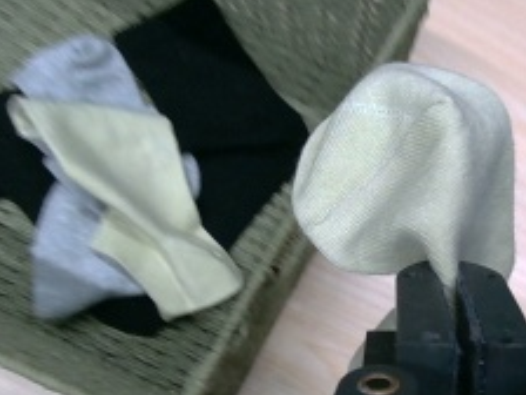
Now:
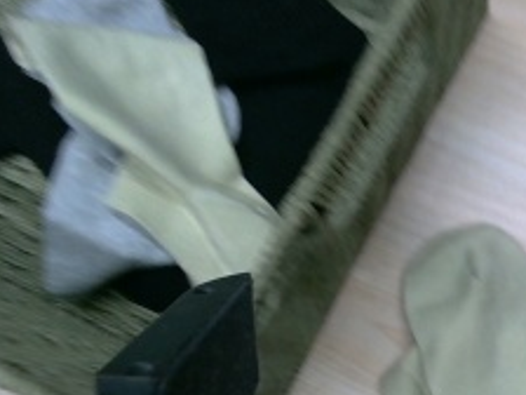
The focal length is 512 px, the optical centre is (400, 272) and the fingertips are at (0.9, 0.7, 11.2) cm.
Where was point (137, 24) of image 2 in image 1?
[114, 97]
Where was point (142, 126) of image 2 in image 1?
[124, 186]
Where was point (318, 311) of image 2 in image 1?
[262, 334]
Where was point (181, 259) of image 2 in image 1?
[151, 291]
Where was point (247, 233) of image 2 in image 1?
[207, 273]
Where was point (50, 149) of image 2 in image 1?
[37, 198]
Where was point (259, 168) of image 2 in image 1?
[215, 220]
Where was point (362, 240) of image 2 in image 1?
[297, 279]
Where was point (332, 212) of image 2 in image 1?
[282, 270]
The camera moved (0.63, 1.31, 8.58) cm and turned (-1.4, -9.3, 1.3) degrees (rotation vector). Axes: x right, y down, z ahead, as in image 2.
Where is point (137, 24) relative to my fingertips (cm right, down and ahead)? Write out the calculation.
In image 1: (114, 97)
Lens distortion: small
With the camera's turn undone = (114, 97) rotated by (1.4, 9.3, -1.3) degrees = (209, 101)
Shift in y = 101 - 24 = 77 px
Pixels from centre = 101 - 272 = -171 px
Depth = (focal length * move down - pixels from centre * move ahead) / shift = (512 * 1.31 - (-171) * 8.58) / 77 = (670.72 - (-1467.18)) / 77 = 2137.9 / 77 = 27.8 cm
Right of the camera ~ -14.4 cm
Down from the camera ~ -13.6 cm
From the fingertips = (right, down, depth) - fingertips = (-14.4, -13.6, 27.8) - (0.9, 0.7, 11.2) = (-15.3, -14.3, 16.6) cm
Would the fingertips close on that exact spot? no
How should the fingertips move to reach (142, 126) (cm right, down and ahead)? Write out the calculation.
In image 1: (124, 186)
Lens distortion: small
With the camera's turn undone = (124, 186) rotated by (1.4, 9.3, -1.3) degrees = (221, 184)
Shift in x = 221 - 142 = 79 px
Pixels from centre = 221 - 400 = -179 px
Depth = (focal length * move right - pixels from centre * move ahead) / shift = (512 * 0.63 - (-179) * 8.58) / 79 = (322.56 - (-1535.82)) / 79 = 1858.38 / 79 = 23.5 cm
Right of the camera ~ -12.0 cm
Down from the camera ~ -6.7 cm
From the fingertips = (right, down, depth) - fingertips = (-12.0, -6.7, 23.5) - (0.9, 0.7, 11.2) = (-12.9, -7.4, 12.3) cm
Would the fingertips close on that exact spot? no
